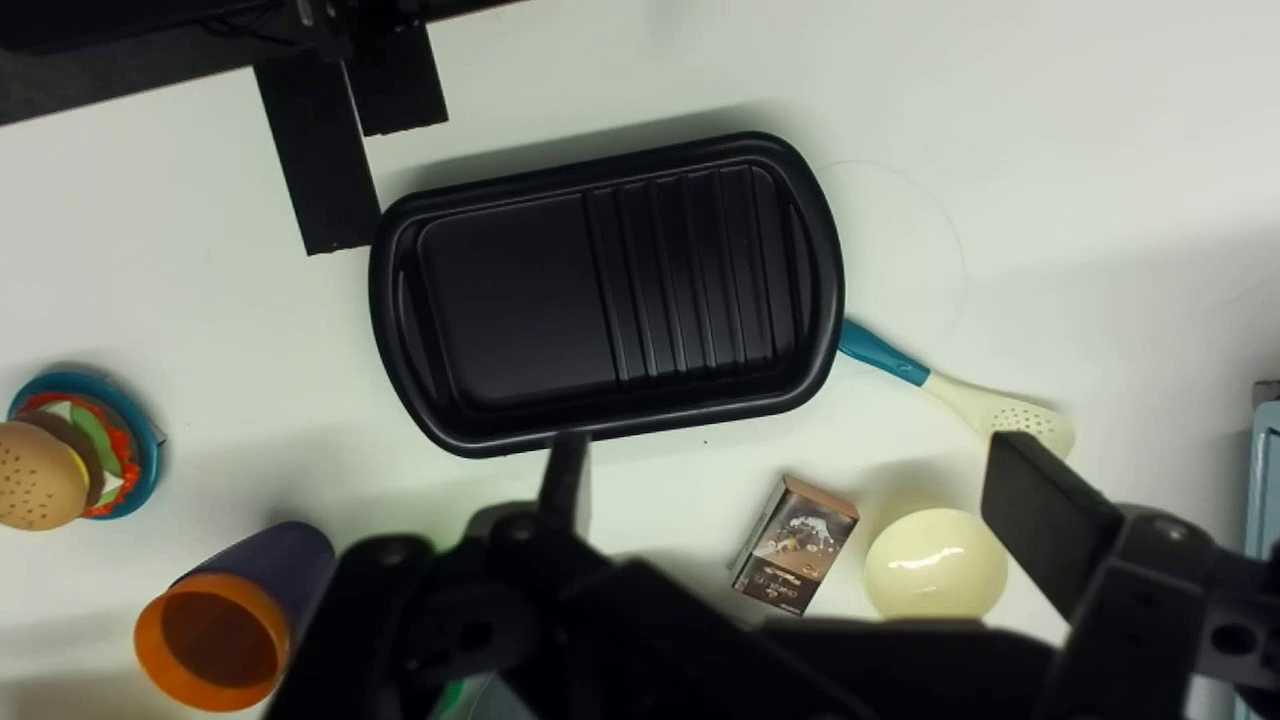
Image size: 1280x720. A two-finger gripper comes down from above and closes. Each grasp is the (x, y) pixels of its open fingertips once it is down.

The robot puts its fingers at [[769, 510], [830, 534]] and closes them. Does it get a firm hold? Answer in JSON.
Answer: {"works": false, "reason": "too_narrow"}

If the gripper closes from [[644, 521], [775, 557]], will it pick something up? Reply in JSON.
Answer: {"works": false, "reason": "finger_hits_object"}

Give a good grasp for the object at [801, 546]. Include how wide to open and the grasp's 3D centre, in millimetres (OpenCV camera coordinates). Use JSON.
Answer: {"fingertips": [[721, 543], [860, 536]], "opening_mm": 85, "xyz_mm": [92, 110, 455]}

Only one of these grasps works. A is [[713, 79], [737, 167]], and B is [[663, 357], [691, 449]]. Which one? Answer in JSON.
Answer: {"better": "B", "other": "off_balance"}

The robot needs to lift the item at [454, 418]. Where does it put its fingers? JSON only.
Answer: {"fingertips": [[621, 380], [633, 440]]}

